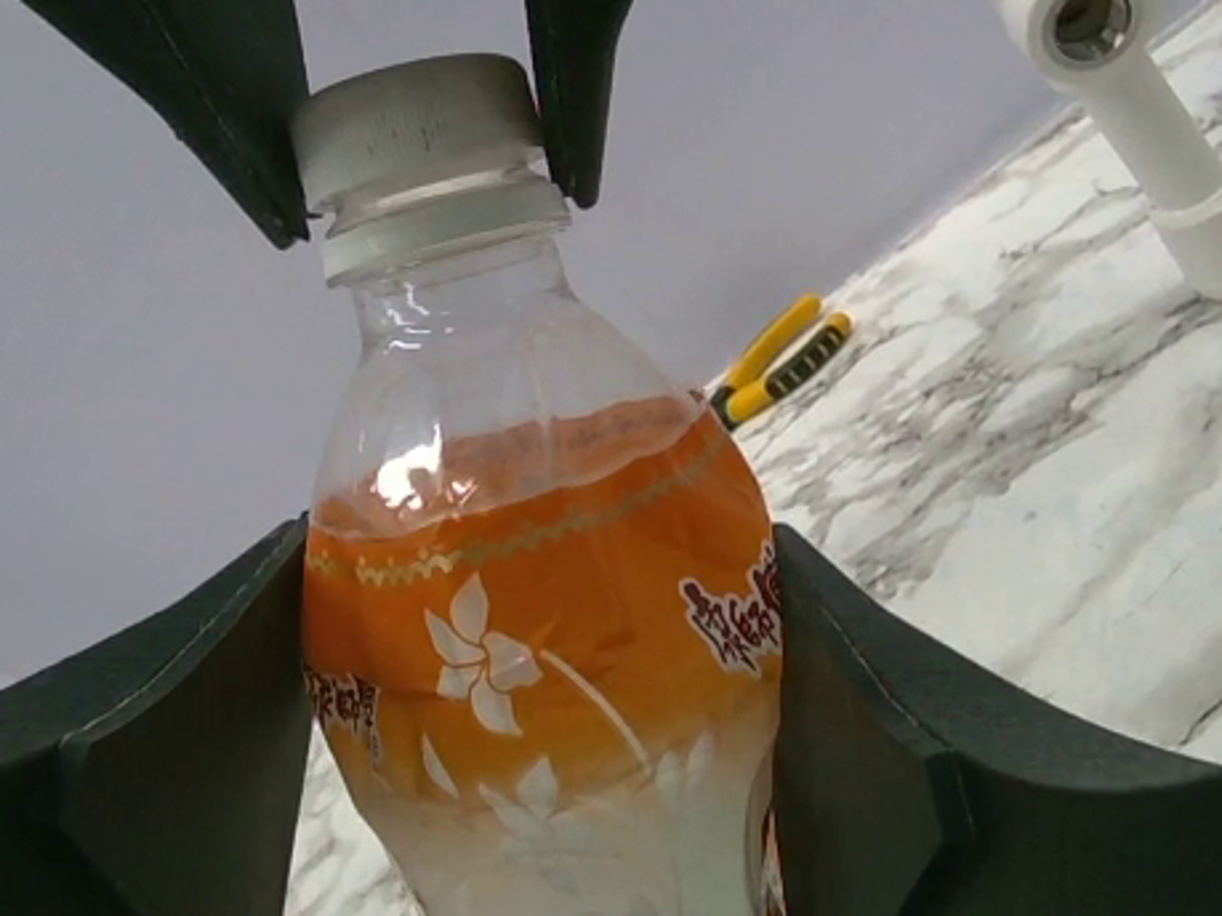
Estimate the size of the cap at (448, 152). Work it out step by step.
Real size ≈ 2.7 cm
Opposite edges: (307, 189), (539, 130)
Size in the image = √((539 − 307)² + (189 − 130)²) = 239 px
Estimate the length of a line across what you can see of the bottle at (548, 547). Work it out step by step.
Real size ≈ 5.5 cm
Opposite edges: (308, 553), (771, 543)
Size in the image = √((771 − 308)² + (553 − 543)²) = 463 px
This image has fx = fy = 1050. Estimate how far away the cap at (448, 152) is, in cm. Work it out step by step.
Distance = focal length × real size / size in the image = 1050 × 2.7 / 239 = 11.9 cm
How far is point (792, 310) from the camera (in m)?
0.618
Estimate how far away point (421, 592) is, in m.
0.108
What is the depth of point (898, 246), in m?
0.615
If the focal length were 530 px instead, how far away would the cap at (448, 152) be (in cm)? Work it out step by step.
Distance = focal length × real size / size in the image = 530 × 2.7 / 239 = 6.0 cm
